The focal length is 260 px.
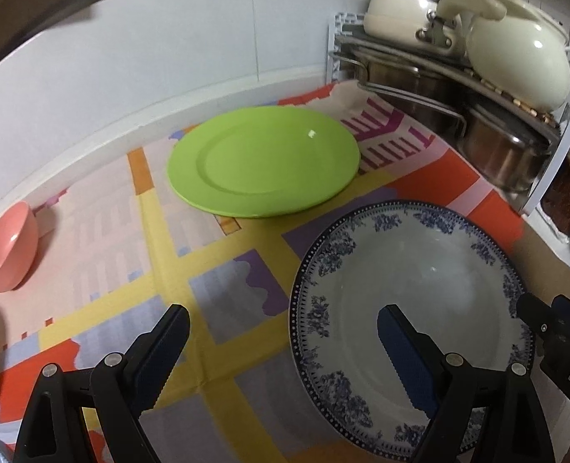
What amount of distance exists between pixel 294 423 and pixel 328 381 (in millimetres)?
35

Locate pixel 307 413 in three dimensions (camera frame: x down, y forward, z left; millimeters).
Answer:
(111, 127, -14)

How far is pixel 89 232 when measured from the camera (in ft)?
0.737

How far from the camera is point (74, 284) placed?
18.4 centimetres

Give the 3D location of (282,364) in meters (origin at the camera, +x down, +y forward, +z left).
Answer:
(0.085, 0.148, 0.002)

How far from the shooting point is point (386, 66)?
28.7 centimetres

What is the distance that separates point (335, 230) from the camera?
0.657ft

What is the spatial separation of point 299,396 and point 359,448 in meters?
0.051

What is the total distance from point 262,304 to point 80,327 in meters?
0.165

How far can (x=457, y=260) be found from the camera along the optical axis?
0.617 feet

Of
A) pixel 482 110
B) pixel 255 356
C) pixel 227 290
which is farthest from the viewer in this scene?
pixel 482 110

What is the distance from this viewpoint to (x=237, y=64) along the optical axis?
0.321 meters

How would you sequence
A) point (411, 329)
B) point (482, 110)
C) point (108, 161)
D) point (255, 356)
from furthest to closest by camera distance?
point (108, 161) > point (482, 110) > point (255, 356) > point (411, 329)

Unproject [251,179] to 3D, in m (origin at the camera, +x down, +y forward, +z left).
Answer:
(-0.054, 0.259, 0.034)

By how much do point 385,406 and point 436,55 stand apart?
1.278ft

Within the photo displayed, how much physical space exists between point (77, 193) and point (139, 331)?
0.234 meters

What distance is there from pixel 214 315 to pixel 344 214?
0.141m

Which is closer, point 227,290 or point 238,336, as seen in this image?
point 238,336

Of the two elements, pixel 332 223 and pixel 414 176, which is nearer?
pixel 332 223

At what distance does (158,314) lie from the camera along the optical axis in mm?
170

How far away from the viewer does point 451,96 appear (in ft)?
0.904

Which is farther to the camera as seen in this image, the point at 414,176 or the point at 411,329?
the point at 414,176

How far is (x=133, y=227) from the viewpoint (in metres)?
0.227
